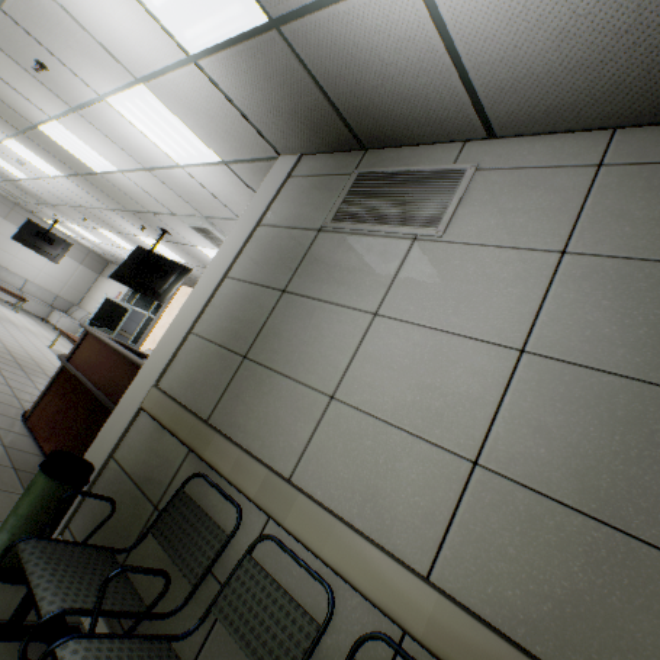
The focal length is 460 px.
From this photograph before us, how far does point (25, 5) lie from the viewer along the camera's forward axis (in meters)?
3.80

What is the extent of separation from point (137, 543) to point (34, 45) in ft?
15.1

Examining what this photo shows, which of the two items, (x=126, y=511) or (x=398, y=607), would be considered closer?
(x=398, y=607)

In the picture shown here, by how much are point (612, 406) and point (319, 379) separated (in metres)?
1.36

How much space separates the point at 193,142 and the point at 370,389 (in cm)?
356

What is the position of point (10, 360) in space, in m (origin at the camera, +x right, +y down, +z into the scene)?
(-5.41, 0.49, 8.26)

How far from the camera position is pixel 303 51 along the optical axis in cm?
264

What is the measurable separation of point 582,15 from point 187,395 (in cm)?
288

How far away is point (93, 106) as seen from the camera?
5.06 meters

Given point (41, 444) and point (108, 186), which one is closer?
point (41, 444)

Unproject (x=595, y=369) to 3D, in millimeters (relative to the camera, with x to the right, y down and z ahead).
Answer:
(973, 140, 1655)

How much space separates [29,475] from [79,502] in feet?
4.11

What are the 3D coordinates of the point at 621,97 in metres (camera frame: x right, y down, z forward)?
(1.27, -1.01, 1.91)

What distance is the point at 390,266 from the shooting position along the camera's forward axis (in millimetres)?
2544

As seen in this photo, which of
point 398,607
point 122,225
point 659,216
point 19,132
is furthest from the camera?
point 122,225

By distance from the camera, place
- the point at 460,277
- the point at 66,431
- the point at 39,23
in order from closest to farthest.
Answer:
1. the point at 460,277
2. the point at 39,23
3. the point at 66,431

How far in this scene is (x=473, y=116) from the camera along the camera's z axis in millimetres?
2435

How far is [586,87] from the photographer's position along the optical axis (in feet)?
6.38

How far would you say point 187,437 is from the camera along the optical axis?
9.22 feet

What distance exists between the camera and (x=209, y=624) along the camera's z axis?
216 centimetres

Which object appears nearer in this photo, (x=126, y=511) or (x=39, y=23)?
(x=126, y=511)

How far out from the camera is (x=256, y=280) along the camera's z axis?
10.8 ft

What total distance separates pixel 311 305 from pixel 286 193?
4.16 ft
